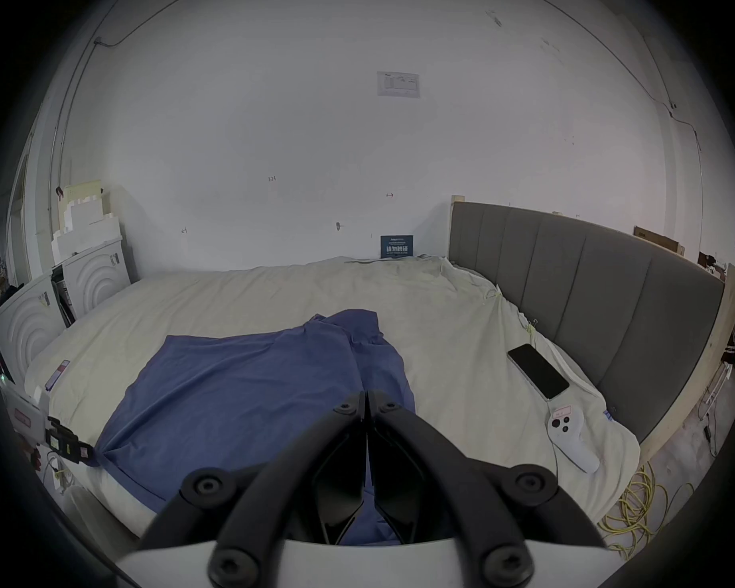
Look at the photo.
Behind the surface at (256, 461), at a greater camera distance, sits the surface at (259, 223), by 86 cm.
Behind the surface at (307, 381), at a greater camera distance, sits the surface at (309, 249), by 79 cm.
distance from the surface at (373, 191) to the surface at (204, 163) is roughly 99 cm
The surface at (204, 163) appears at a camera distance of 93 cm.
